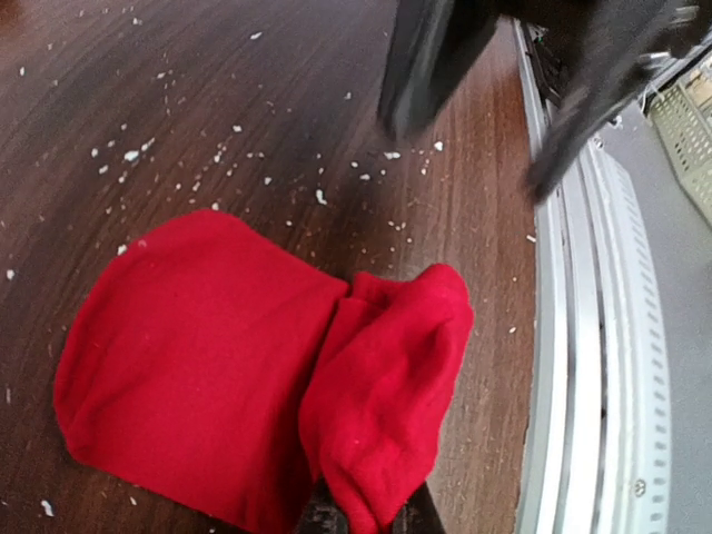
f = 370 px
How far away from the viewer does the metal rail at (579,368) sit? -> 16.1 centimetres.
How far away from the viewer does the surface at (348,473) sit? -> 6.6 centimetres.
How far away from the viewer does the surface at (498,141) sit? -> 21.1 centimetres.
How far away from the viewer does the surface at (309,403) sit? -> 8.8 centimetres.
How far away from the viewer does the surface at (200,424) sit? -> 8.5 centimetres.
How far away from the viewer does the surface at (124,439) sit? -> 7.5 centimetres.
